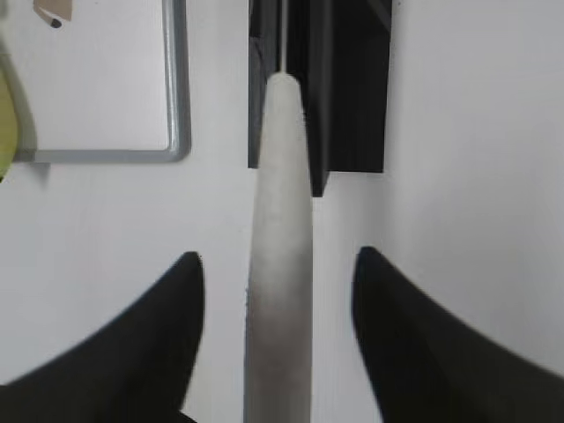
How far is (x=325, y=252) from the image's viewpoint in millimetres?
261

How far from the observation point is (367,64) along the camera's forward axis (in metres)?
0.237

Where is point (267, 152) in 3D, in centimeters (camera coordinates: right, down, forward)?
(-0.4, -1.2, 11.9)

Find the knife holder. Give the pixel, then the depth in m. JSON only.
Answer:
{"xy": [352, 88], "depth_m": 0.240}

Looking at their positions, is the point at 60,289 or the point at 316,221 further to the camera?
the point at 60,289

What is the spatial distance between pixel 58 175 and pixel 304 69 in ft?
0.696

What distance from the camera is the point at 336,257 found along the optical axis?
260mm

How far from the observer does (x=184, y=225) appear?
0.885ft

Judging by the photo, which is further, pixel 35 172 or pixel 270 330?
pixel 35 172

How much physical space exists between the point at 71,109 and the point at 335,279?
18.9cm

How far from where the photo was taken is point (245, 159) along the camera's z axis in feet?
0.847

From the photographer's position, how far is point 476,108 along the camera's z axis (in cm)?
23.7

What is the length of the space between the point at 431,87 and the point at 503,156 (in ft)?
0.179

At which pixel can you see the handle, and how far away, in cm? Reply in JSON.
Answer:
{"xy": [280, 265], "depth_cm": 11.7}

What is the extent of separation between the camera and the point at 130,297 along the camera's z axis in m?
0.282

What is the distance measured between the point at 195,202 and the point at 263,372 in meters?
0.163

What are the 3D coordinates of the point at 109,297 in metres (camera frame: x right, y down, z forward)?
(-0.114, 0.067, 0.284)

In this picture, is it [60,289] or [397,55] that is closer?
[397,55]

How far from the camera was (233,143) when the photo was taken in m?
0.257
